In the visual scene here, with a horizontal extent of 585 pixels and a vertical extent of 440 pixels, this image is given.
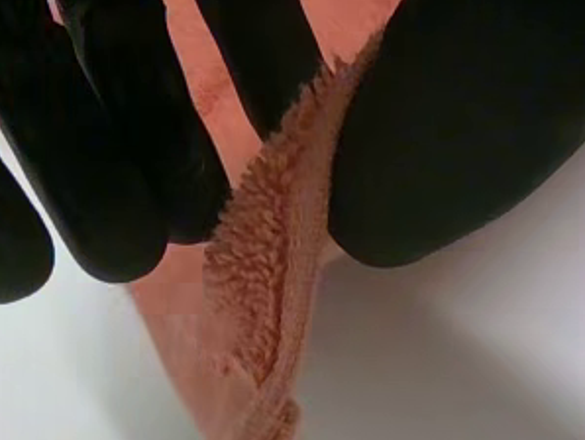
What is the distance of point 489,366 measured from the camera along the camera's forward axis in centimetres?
19.8

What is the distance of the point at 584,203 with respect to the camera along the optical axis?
21.0cm

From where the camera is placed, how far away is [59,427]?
10.16 inches

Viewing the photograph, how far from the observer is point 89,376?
0.26 meters

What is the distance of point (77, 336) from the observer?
276 millimetres

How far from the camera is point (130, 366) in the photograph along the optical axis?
25.6 centimetres

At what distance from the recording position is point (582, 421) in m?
0.18
